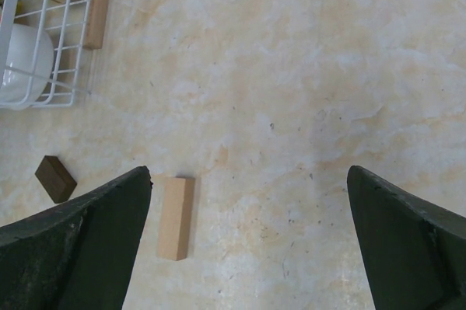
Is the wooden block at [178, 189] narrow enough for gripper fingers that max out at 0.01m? No.
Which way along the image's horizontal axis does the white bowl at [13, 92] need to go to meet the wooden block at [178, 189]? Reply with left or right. right
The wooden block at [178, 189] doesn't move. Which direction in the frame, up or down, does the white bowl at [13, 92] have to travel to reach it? down
